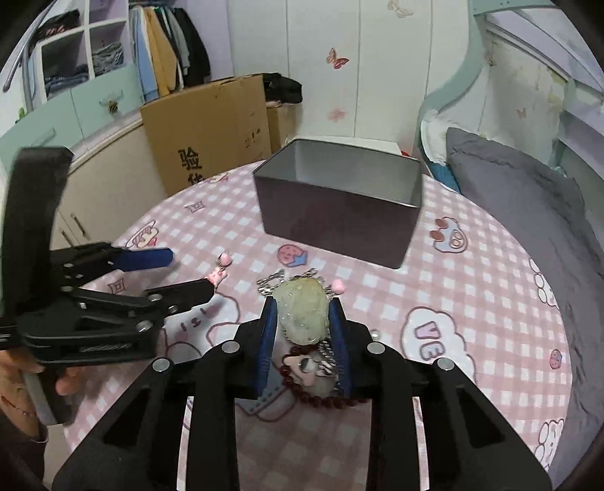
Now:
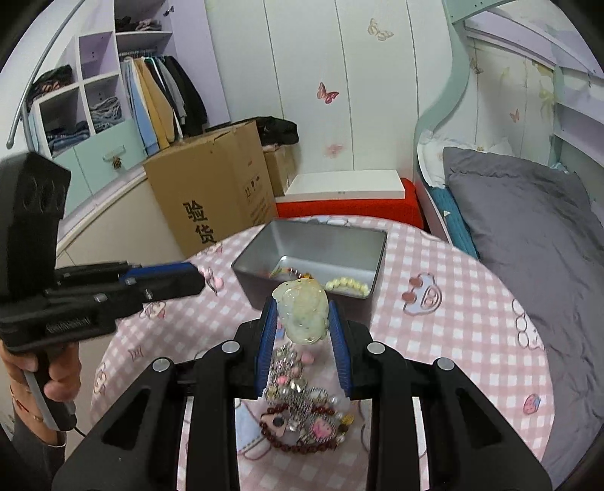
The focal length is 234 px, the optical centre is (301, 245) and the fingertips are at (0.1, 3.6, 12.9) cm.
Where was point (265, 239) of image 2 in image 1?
[284, 160]
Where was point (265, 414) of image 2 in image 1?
[287, 356]
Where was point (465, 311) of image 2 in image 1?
[490, 258]
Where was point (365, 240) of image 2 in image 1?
[398, 166]
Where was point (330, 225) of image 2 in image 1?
[358, 147]
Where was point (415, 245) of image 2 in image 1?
[436, 192]
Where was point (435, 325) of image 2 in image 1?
[465, 265]
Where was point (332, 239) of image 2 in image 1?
[359, 164]
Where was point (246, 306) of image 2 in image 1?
[258, 231]
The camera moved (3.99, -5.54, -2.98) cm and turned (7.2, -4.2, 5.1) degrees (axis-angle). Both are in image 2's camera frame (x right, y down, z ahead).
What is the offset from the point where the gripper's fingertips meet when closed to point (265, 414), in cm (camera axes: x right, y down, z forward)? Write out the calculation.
Match in image 1: (287, 356)
Lens distortion: too large to triangulate
Depth: about 16.0 cm
Right of the camera: about -3.1 cm
Down from the camera: about 14.5 cm
From the fingertips = (right, down, depth) - fingertips = (-3.1, 14.5, 16.0) - (0.1, 3.6, 12.9) = (-3.2, 10.9, 3.1) cm
If I closed now, would that point be between the fingertips? no
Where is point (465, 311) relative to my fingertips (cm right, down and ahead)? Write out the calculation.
Match in image 1: (490, 258)
Lens distortion: too large to triangulate
Depth: about 20.6 cm
Right of the camera: about 18.3 cm
Down from the camera: about 7.4 cm
From the fingertips = (right, down, depth) - fingertips = (18.3, 7.4, 20.6) - (0.1, 3.6, 12.9) = (18.2, 3.8, 7.7) cm
If I closed now, would that point be between the fingertips? no
